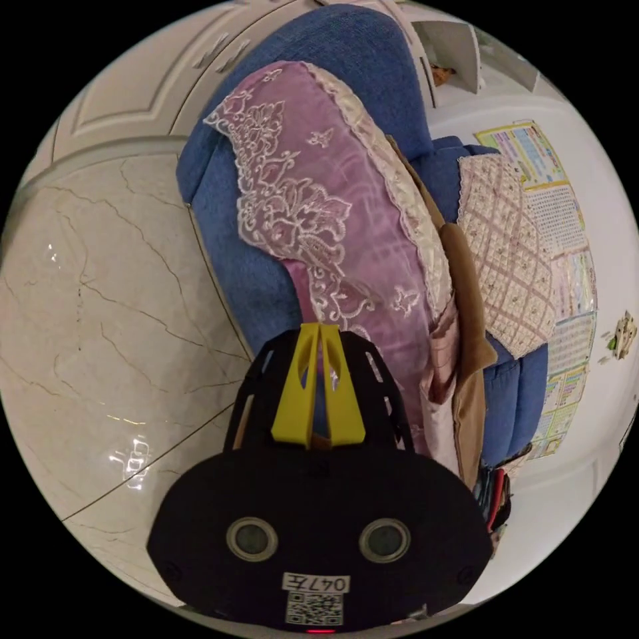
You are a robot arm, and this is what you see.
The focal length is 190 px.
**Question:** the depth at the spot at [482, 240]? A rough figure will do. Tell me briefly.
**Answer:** About 84 centimetres from the camera.

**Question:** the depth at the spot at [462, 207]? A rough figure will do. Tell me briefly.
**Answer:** About 81 centimetres from the camera.

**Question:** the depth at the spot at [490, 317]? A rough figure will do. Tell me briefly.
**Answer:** About 96 centimetres from the camera.

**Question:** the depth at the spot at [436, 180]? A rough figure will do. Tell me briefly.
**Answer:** About 83 centimetres from the camera.

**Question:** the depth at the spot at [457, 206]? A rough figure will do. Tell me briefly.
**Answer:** About 82 centimetres from the camera.

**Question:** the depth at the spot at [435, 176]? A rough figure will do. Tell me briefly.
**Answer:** About 82 centimetres from the camera.

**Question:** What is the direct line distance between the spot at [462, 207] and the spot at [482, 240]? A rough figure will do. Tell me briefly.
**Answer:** 24 centimetres

